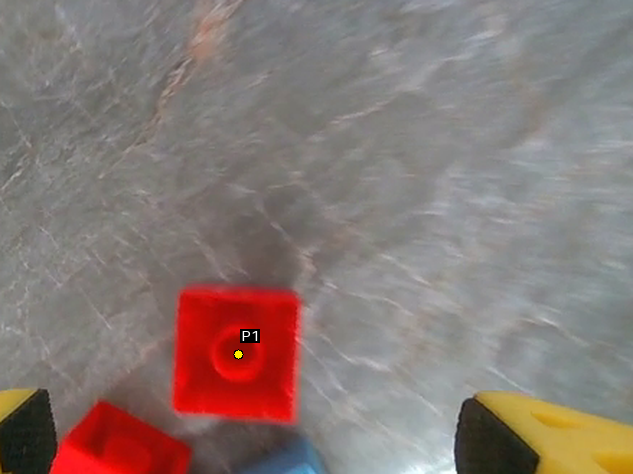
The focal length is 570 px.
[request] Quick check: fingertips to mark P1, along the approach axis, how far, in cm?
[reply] 5
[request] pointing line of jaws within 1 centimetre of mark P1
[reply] no
